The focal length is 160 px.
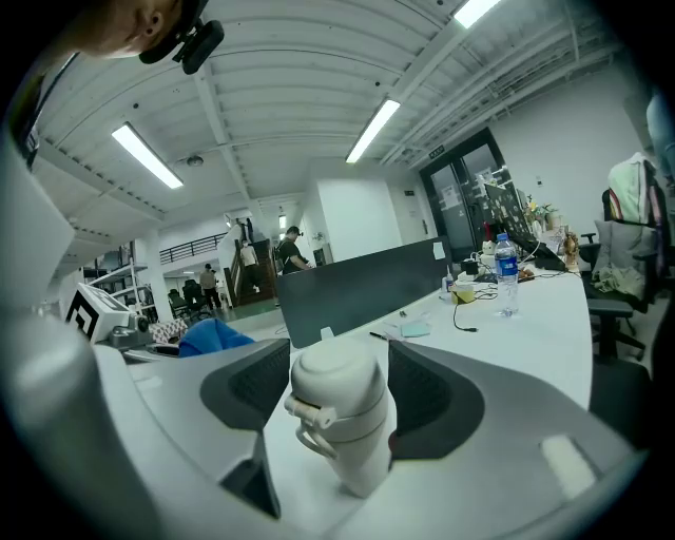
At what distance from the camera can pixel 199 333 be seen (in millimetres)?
124

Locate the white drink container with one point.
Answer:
(340, 417)

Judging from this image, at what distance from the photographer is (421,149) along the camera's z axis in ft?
8.020

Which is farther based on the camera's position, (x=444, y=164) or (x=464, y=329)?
(x=444, y=164)

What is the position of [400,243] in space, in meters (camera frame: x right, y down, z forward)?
(1.226, -0.406, 2.958)

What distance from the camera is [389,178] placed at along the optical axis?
301.2 cm

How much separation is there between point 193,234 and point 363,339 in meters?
6.135

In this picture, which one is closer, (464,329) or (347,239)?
(464,329)

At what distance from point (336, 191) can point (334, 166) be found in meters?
0.525

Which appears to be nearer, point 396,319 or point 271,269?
point 396,319

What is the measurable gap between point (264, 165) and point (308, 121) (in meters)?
1.087

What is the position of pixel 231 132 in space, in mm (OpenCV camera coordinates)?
(-1335, -1672, 1459)

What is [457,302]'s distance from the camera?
20.07 inches

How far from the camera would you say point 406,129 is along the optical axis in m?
2.102

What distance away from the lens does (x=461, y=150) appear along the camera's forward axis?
2293 mm

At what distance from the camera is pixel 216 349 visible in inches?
4.85

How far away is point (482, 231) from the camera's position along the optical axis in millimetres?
2409

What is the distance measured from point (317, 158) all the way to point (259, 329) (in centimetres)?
333.8
